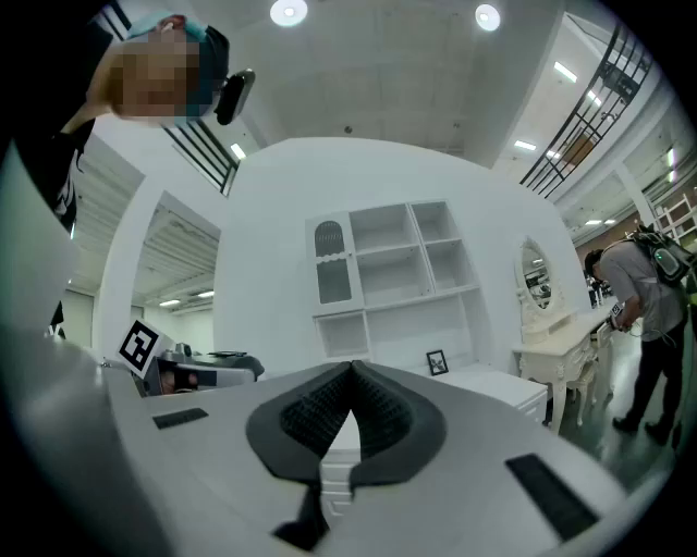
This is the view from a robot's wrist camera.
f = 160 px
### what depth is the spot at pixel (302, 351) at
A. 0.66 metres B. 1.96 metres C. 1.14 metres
C.

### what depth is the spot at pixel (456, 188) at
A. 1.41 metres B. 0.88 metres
A.

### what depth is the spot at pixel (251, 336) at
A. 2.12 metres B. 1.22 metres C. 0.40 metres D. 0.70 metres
B.

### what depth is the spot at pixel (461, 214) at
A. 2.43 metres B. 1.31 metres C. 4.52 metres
B.

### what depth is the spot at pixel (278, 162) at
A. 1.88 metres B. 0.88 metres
A.

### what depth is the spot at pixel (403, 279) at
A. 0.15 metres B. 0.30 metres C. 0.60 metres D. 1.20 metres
D.

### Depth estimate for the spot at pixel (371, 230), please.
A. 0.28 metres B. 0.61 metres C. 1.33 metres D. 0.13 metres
C.

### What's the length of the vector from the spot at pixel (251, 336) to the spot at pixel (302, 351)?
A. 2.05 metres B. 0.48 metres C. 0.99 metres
B.

